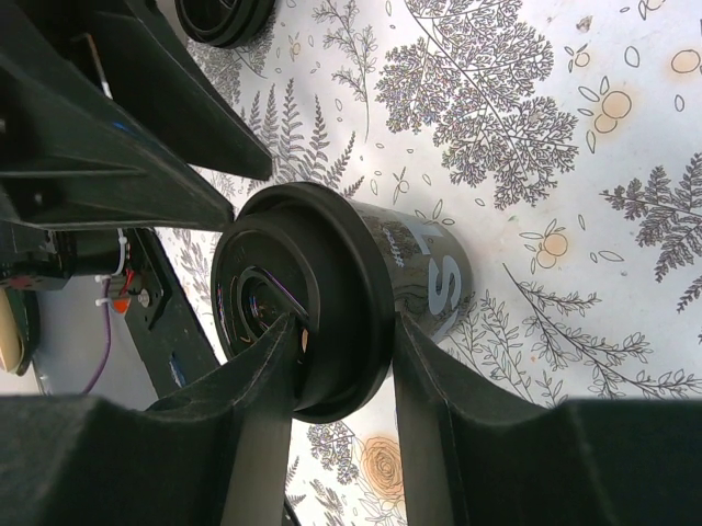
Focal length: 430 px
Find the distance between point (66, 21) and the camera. approximately 16.6 centimeters
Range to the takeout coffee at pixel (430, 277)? approximately 17.6 centimeters
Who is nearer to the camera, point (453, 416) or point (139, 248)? point (453, 416)
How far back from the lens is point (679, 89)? approximately 15.8 centimeters
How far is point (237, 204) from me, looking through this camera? approximately 34.4 centimeters
